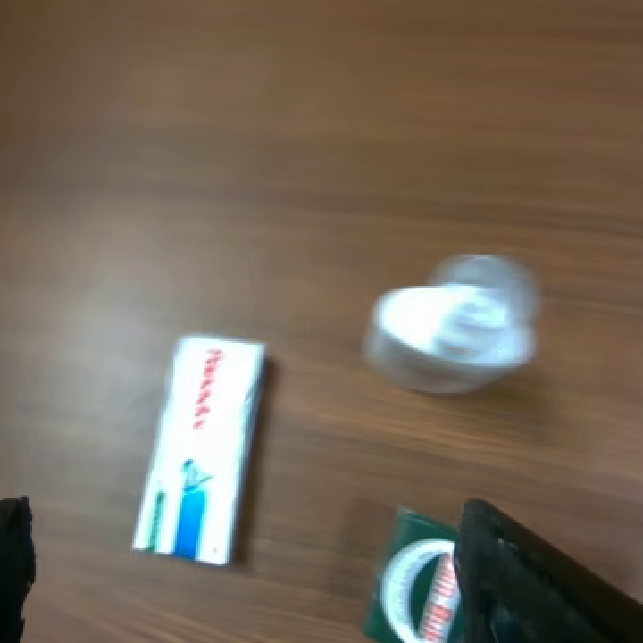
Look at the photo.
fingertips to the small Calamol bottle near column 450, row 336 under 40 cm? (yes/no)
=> Yes
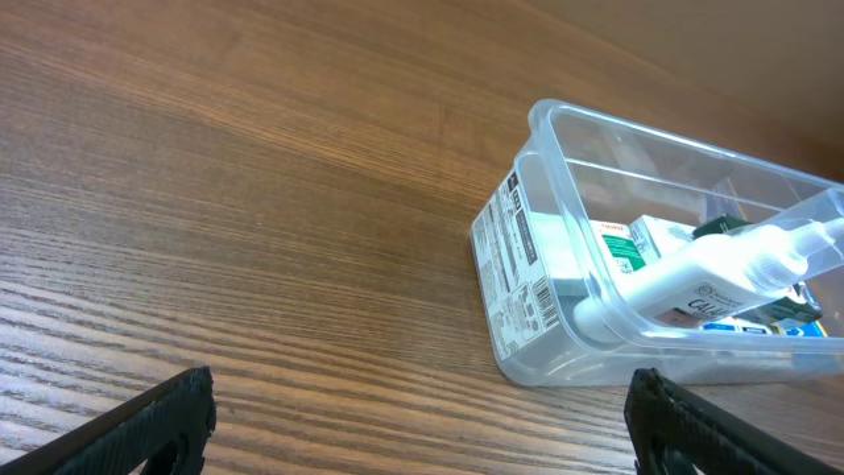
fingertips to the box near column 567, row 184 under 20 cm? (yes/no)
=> Yes
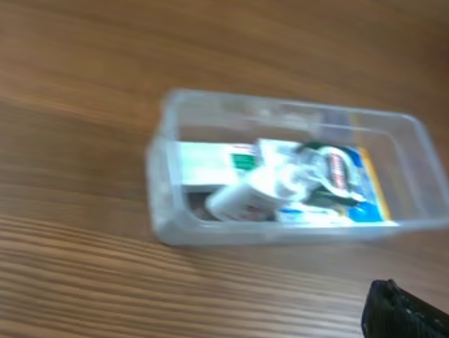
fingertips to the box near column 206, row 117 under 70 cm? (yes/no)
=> Yes
